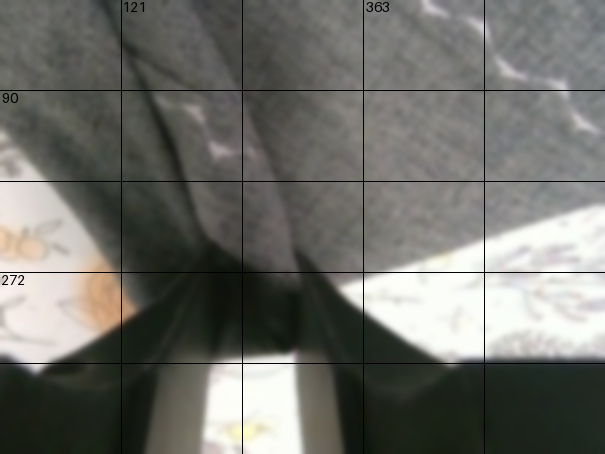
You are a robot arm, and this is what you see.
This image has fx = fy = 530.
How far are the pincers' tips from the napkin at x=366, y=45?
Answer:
6.7 centimeters
